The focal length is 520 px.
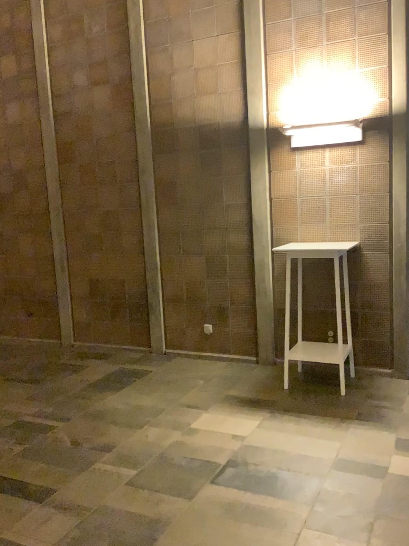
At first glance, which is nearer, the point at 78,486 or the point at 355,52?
the point at 78,486

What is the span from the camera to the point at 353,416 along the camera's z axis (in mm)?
3699

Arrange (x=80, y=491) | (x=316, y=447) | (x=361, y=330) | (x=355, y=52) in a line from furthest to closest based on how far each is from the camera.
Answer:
1. (x=361, y=330)
2. (x=355, y=52)
3. (x=316, y=447)
4. (x=80, y=491)

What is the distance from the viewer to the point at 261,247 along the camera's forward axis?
482cm

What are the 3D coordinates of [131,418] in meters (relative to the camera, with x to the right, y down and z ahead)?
(-0.54, 1.08, 3.85)

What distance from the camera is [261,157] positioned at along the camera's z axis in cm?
470

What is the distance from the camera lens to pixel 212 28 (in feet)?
15.6

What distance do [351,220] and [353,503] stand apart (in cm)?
250

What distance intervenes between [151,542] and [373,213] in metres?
3.11

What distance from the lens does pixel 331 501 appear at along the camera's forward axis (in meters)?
2.68

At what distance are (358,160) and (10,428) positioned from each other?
3.47 metres

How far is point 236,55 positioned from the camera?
15.4ft

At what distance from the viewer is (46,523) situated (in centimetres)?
263

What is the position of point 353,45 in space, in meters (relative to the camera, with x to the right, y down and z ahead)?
(1.23, -1.88, 4.23)

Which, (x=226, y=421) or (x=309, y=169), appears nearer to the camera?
(x=226, y=421)

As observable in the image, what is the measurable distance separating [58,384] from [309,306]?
234 cm

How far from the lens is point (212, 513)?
2637 millimetres

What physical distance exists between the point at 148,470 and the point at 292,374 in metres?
1.91

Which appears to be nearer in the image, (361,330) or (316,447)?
(316,447)

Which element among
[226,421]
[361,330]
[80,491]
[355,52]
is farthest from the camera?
[361,330]

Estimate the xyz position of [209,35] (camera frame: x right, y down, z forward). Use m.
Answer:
(0.05, -2.21, 4.78)

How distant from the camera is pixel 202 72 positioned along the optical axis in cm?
487

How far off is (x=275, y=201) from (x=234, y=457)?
2.39 meters
